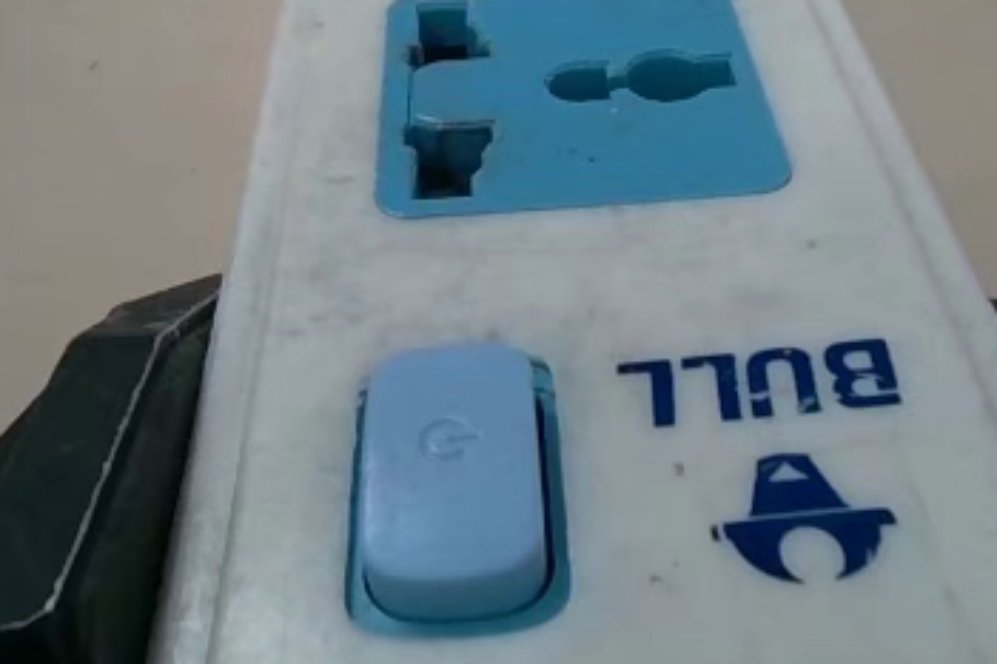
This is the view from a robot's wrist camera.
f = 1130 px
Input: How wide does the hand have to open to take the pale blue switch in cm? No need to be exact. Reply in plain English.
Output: Looks like 1 centimeter.
